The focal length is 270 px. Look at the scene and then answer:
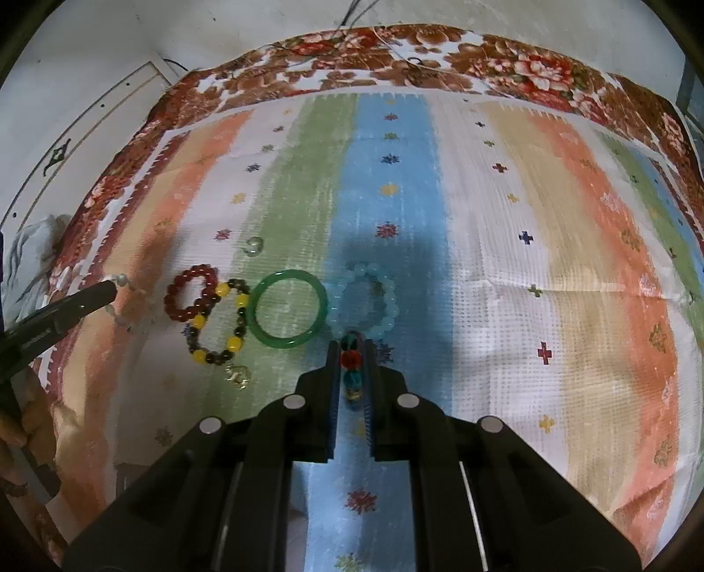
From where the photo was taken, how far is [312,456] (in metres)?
0.07

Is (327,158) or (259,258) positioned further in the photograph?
(327,158)

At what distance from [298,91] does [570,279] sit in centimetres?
60.3

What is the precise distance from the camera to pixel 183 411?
195 millimetres

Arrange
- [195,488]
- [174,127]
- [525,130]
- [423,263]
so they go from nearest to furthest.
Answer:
[195,488] → [423,263] → [525,130] → [174,127]

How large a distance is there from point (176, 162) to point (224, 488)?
0.58 metres

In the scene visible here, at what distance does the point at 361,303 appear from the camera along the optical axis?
22.8 cm

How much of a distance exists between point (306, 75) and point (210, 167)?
0.37 meters

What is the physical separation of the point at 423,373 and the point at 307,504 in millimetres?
137

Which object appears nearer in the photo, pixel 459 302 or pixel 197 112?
pixel 459 302

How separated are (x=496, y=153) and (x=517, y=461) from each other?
1.208 ft

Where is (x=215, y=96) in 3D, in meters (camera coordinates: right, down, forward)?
(-0.391, -0.540, 0.562)

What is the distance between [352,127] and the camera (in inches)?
14.30

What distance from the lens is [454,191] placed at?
27.1cm

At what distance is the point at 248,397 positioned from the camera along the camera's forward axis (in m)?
0.20

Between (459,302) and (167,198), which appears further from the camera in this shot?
(167,198)

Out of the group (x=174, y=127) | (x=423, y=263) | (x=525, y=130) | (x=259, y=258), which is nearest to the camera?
(x=423, y=263)

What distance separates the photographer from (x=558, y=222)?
0.768ft

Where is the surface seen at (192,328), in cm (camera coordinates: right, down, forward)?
(-16.0, 4.4, 23.5)

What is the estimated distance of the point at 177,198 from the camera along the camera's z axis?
1.162 feet

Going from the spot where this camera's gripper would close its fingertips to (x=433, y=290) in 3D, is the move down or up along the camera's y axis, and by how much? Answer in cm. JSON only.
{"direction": "up", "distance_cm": 3.1}

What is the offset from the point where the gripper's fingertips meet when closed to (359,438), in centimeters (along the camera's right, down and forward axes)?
(0.4, 7.5, 4.4)

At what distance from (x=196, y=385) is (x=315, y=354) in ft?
0.40

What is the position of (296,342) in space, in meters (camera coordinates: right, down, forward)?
(-0.046, 0.048, 0.218)

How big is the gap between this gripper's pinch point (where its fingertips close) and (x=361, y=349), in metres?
0.01

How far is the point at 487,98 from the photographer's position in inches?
15.33

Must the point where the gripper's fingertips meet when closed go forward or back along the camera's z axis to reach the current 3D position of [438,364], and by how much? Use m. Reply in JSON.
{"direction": "forward", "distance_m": 0.064}
